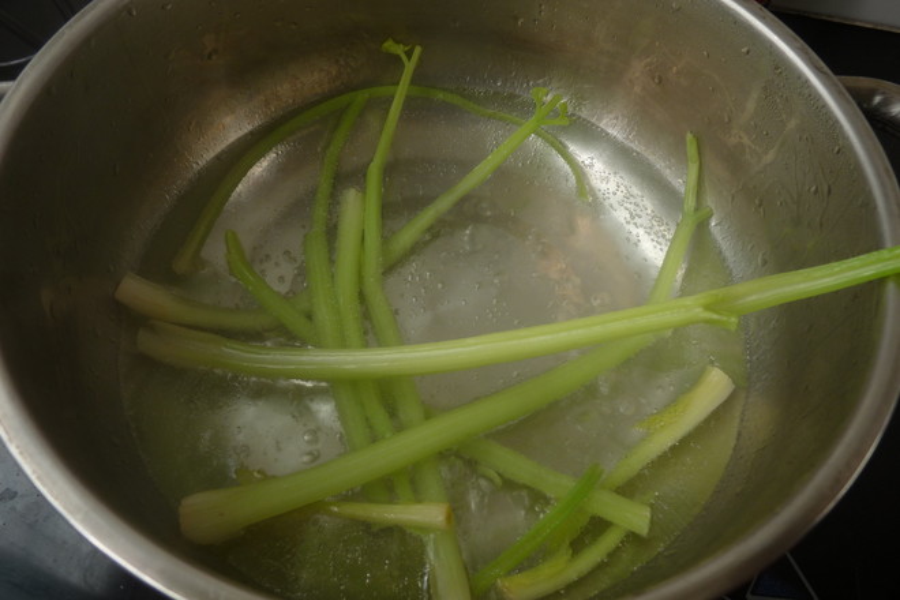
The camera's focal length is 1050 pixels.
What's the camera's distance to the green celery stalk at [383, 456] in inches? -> 13.4
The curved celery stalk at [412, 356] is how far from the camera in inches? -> 13.7
